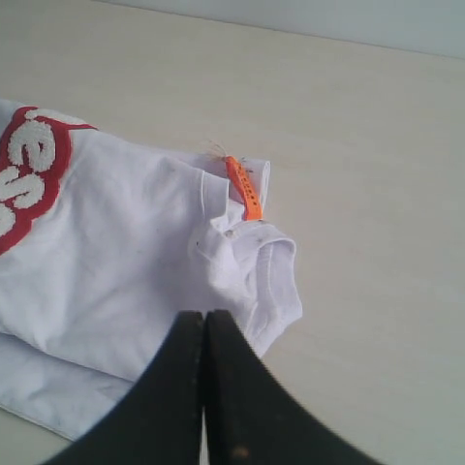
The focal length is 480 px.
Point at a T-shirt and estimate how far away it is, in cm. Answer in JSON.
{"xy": [116, 252], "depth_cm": 32.7}
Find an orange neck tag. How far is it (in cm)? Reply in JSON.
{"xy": [246, 189], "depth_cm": 35.2}
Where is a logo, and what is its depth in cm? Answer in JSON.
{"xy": [4, 185], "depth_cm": 36.4}
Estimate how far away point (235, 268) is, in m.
0.287
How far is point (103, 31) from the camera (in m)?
0.563
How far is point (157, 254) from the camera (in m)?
0.323
